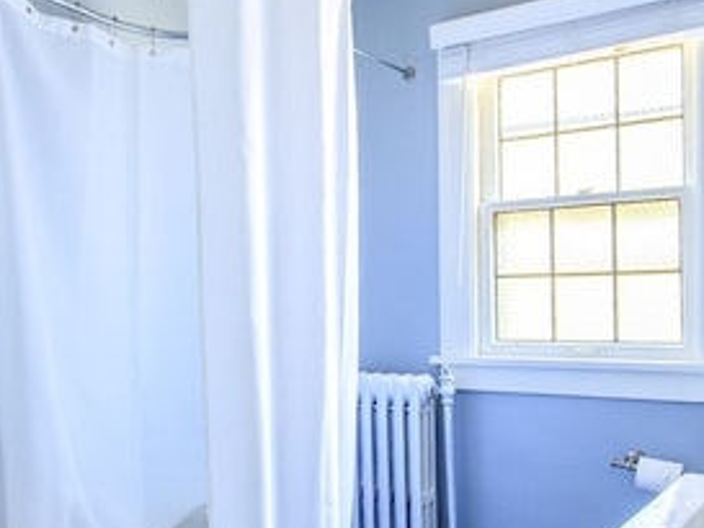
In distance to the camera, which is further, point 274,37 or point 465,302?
point 465,302

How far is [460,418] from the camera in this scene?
264 centimetres

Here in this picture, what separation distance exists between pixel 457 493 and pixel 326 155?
55.0 inches

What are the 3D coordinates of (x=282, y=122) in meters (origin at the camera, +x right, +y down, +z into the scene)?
(-0.17, -0.33, 1.76)

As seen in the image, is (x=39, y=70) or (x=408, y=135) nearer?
(x=39, y=70)

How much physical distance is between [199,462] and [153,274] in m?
0.63

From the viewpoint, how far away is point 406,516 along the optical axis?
8.28 ft

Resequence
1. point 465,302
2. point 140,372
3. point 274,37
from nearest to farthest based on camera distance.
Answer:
point 274,37, point 140,372, point 465,302

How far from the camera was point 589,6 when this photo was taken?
2.41 metres

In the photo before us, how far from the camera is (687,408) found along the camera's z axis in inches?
90.3

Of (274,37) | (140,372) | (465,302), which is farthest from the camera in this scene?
(465,302)

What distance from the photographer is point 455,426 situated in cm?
264

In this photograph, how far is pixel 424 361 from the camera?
2.74 metres

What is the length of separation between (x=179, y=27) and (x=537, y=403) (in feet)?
5.87

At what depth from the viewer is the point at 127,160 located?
87.4 inches

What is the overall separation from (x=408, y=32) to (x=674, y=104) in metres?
0.96

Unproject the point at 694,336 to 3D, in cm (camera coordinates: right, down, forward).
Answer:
(104, 22, 232)

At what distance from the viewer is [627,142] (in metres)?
2.47

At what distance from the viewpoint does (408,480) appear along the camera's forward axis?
8.29 feet

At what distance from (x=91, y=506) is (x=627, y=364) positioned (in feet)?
5.47

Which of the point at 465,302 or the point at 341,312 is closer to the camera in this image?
the point at 341,312

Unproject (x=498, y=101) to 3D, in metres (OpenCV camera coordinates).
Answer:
(0.51, -0.57, 2.69)

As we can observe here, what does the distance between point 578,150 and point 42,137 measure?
5.57 feet
